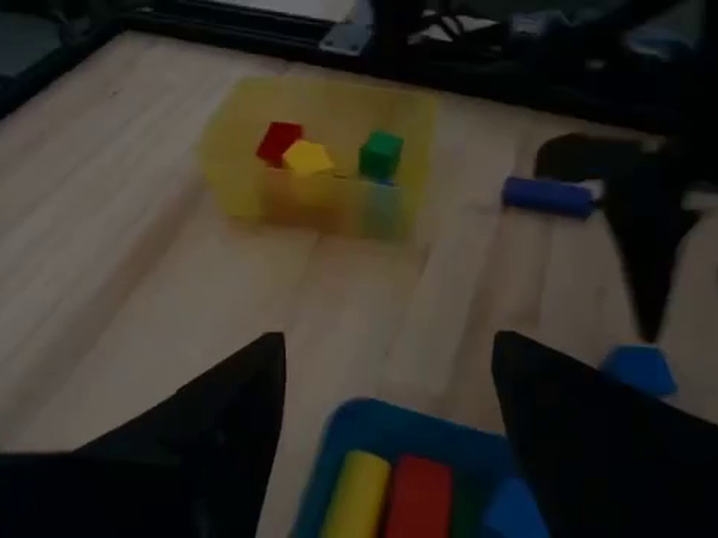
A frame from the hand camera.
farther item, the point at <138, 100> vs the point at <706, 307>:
The point at <138, 100>.
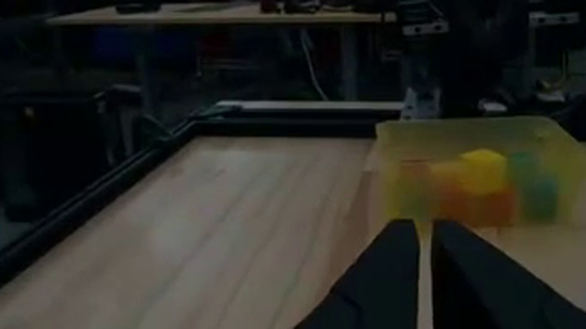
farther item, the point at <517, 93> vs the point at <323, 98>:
The point at <323, 98>.
